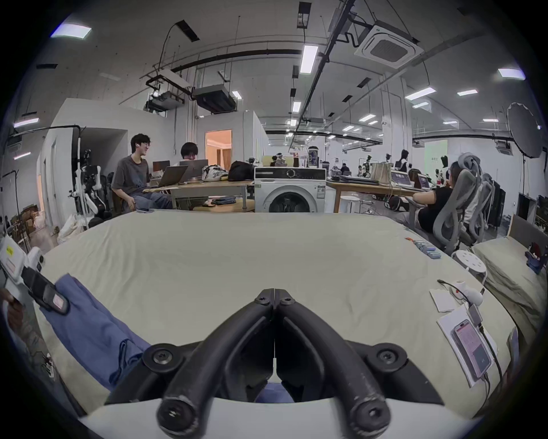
In camera coordinates, the spot at (251, 99) has a depth of 6.7 m.
Checking the spot at (162, 170) against the spot at (229, 303), the one with less depth is the spot at (229, 303).
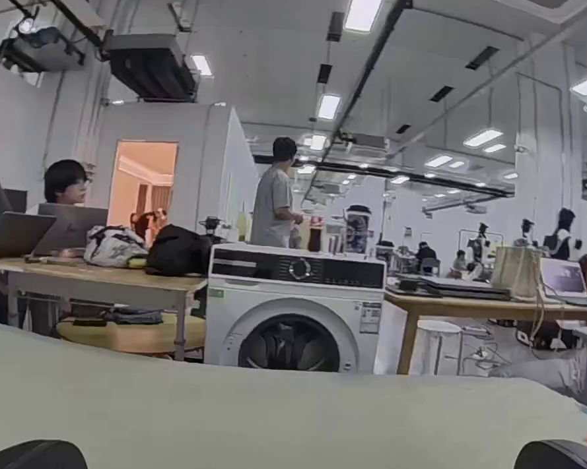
In camera coordinates, the spot at (436, 101) has a depth of 8.7 m.
Checking the spot at (436, 330) against the spot at (507, 84), the one with less depth is the spot at (436, 330).
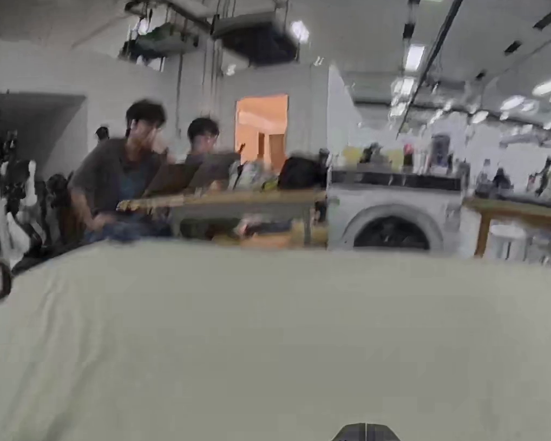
In camera coordinates, the spot at (403, 314) has a depth of 0.5 m.
Checking the spot at (154, 186) against the spot at (268, 154), the one with less depth is the spot at (154, 186).
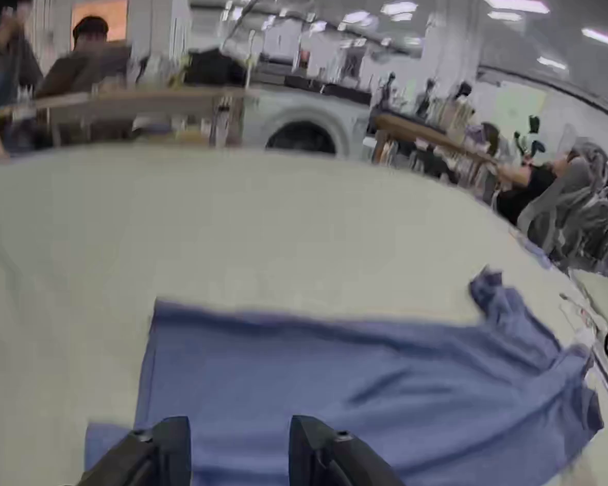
In camera coordinates, the spot at (71, 65) has a depth of 0.8 m.
Checking the spot at (51, 170) against the spot at (406, 286), the one with less depth is the spot at (406, 286).
